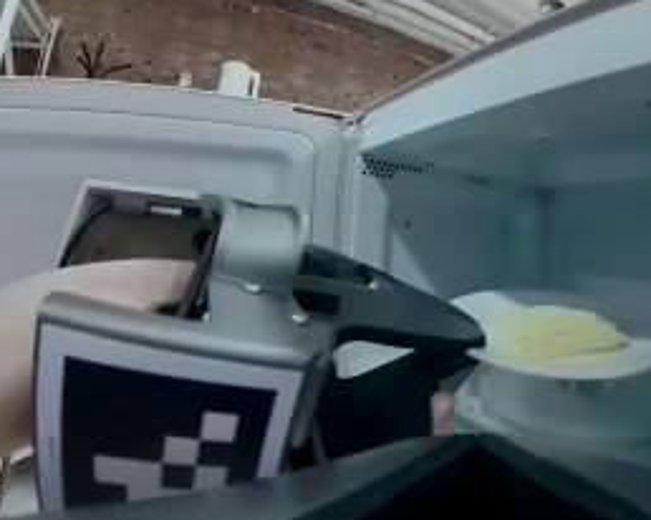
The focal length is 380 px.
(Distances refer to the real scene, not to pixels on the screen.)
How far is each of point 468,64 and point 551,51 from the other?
0.05m

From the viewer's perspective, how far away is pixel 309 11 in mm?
2399

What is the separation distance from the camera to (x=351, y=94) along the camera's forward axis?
2.57 m

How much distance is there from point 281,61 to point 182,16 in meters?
0.67

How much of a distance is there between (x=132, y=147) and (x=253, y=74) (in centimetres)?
185.0

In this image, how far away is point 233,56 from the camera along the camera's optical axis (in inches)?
90.65

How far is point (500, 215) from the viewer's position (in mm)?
357

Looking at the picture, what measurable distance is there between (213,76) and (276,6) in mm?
633

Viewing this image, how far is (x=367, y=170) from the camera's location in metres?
0.30

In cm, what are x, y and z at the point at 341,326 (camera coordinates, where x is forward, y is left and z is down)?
(15.3, -0.6, 2.6)

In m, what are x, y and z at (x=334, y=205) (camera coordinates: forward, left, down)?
(0.301, -0.006, -0.042)

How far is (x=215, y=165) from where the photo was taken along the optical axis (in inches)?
10.96

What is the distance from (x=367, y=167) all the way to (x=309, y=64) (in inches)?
97.65

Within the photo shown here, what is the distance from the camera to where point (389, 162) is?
0.986ft

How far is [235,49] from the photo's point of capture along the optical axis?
2299 mm

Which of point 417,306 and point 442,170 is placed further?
point 442,170

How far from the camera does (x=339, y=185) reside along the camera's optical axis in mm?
299

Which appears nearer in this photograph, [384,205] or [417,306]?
[417,306]

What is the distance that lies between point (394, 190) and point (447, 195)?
0.06m

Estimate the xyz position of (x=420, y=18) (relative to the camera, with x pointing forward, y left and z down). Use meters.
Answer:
(2.349, -0.551, -1.688)
